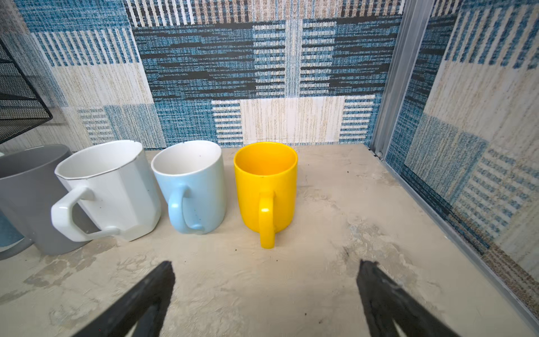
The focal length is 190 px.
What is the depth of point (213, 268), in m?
0.227
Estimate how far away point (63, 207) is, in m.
0.174
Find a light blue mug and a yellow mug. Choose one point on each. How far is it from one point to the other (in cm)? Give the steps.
Light blue mug: at (192, 189), depth ≈ 21.4 cm
Yellow mug: at (265, 189), depth ≈ 21.2 cm
Gap in the image plane ≈ 8.2 cm
Depth gap = 21.4 - 21.2 = 0.2 cm
Distance = √(gap in the image plane² + depth gap²) = √(8.2² + 0.2²) = 8.2 cm
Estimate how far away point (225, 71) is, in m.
0.432
